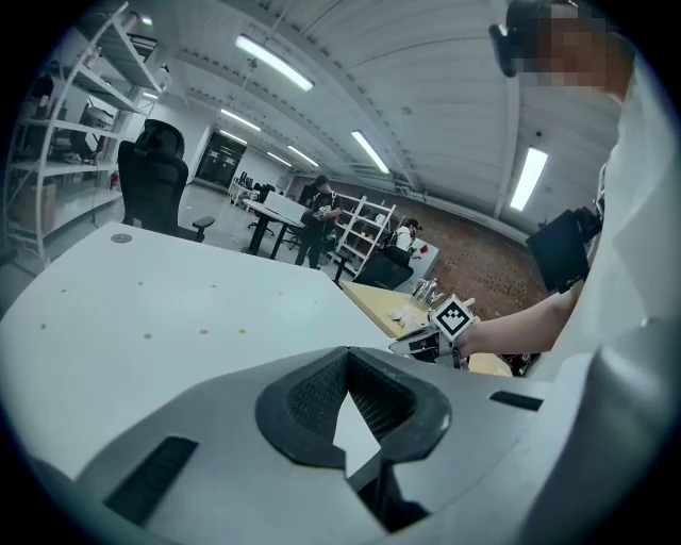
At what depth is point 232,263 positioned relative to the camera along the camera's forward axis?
1.317 feet

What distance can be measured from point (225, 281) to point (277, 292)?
0.429 ft

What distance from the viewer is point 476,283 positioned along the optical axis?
2767mm

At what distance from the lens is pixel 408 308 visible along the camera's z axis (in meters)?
0.696

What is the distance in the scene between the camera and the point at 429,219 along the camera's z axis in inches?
142.11

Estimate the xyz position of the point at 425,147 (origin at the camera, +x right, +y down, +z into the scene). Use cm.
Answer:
(140.2, -213.0, 223.6)

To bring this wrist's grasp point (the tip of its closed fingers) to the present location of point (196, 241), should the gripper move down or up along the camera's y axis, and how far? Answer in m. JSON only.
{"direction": "up", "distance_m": 0.246}

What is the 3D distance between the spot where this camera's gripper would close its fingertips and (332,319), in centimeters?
31.6

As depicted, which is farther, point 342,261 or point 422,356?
point 342,261

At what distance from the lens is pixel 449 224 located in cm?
330.4

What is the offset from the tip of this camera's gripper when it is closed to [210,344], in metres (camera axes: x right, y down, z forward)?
(-0.202, 0.055, 0.070)

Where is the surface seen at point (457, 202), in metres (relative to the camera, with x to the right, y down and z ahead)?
(2.740, -1.626, 3.297)

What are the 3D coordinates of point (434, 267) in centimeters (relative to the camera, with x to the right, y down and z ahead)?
(202.3, -3.6, 334.4)

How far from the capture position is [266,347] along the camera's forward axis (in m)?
0.235

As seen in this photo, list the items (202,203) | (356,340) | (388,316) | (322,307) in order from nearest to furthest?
(356,340), (322,307), (388,316), (202,203)

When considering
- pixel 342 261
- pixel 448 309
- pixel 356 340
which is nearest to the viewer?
pixel 448 309

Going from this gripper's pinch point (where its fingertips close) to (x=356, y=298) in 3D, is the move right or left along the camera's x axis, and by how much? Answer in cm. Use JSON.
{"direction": "right", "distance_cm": 4.6}

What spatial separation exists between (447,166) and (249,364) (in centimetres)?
359.1

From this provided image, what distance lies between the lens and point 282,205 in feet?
6.799

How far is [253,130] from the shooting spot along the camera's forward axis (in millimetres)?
3870

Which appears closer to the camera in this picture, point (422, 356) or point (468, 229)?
point (422, 356)

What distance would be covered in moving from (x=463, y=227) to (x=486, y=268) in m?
1.062

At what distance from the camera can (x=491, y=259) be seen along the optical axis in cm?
265.5

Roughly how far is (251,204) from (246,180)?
400.7 centimetres

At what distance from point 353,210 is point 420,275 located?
8.744 feet

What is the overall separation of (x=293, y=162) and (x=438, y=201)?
4.696 meters
